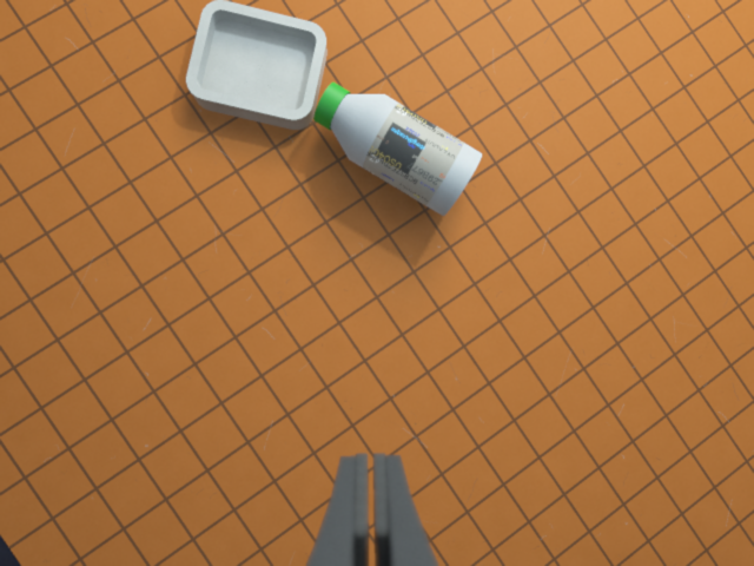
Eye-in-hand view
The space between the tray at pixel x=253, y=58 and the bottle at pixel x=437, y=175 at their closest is 0.7 cm.
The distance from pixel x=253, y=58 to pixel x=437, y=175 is 16.7 cm.
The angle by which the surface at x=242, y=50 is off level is 0 deg.
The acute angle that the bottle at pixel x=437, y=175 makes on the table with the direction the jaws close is 31 deg.
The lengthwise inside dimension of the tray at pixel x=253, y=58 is 7.7 cm.
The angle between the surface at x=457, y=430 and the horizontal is 0 deg.
